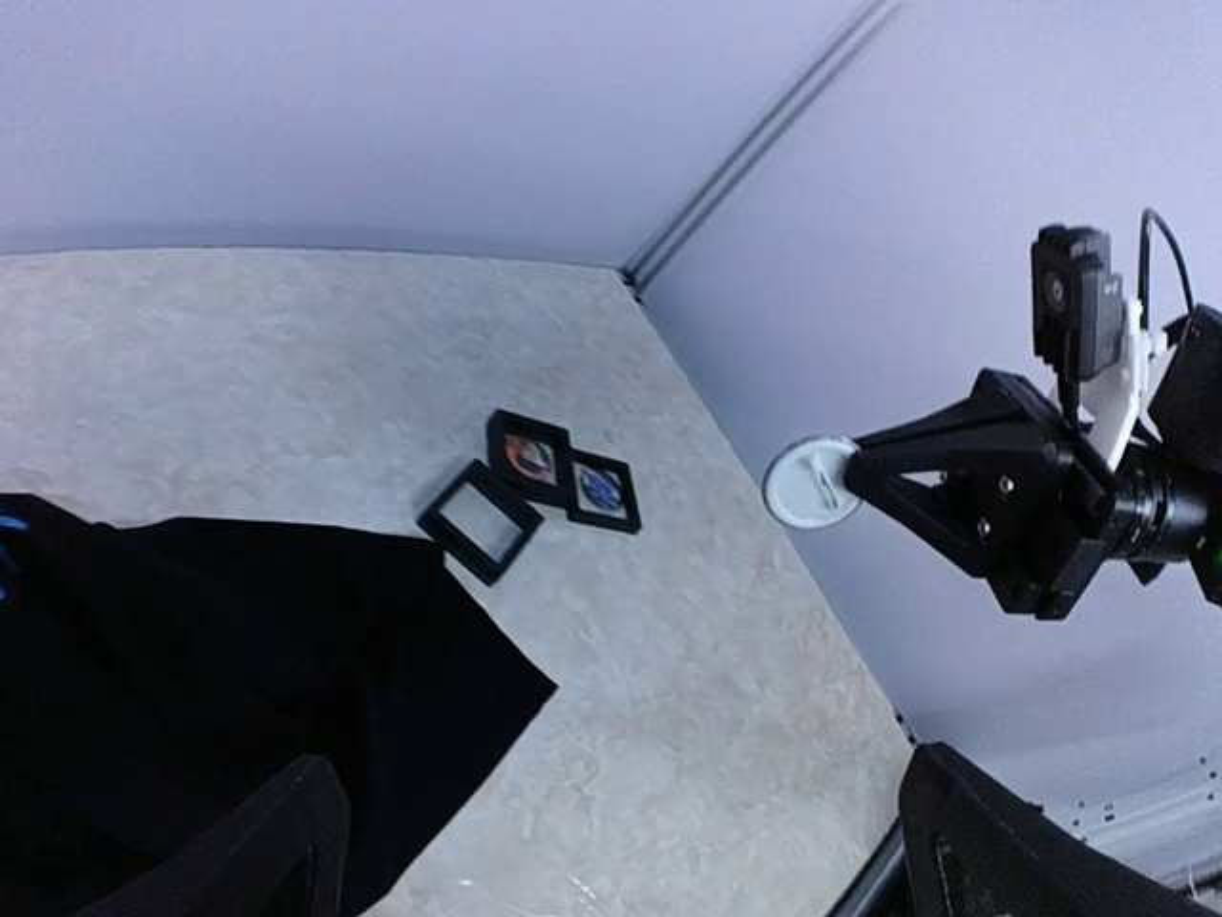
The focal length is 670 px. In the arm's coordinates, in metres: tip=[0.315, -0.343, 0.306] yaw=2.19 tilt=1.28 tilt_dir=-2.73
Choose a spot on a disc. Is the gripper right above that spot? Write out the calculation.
Disc: pixel (808, 495)
Where the gripper would land: (287, 887)
Error right in the picture: about 0.111 m
Error up in the picture: about 0.136 m
Picture right, in the arm's axes = (cos(yaw), sin(yaw)) = (cos(2.19), sin(2.19)) = (-0.580, 0.814)
Picture up, in the arm's axes = (-sin(yaw), cos(yaw)) = (-0.814, -0.580)
Move = error right * picture right + error up * picture up = 0.111 * (-0.580, 0.814) + 0.136 * (-0.814, -0.580) = (-0.175, 0.011) m
New position = tip + move = (0.315, -0.343) + (-0.175, 0.011) = (0.140, -0.332) m
Length of the move = sqrt((-0.175)^2 + 0.011^2) = 0.175 m
Lined up (within 0.02 m)? 0.175 >= 0.02, so no
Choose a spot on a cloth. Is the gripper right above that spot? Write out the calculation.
Cloth: pixel (184, 654)
Where the gripper would land: (287, 887)
Error right in the picture: about -0.080 m
Error up in the picture: about 0.085 m
Picture right, in the arm's axes = (cos(yaw), sin(yaw)) = (cos(2.19), sin(2.19)) = (-0.580, 0.814)
Picture up, in the arm's axes = (-sin(yaw), cos(yaw)) = (-0.814, -0.580)
Move = error right * picture right + error up * picture up = -0.080 * (-0.580, 0.814) + 0.085 * (-0.814, -0.580) = (-0.023, -0.114) m
New position = tip + move = (0.315, -0.343) + (-0.023, -0.114) = (0.292, -0.457) m
Length of the move = sqrt((-0.023)^2 + (-0.114)^2) = 0.116 m
Lined up (within 0.02 m)? 0.116 >= 0.02, so no
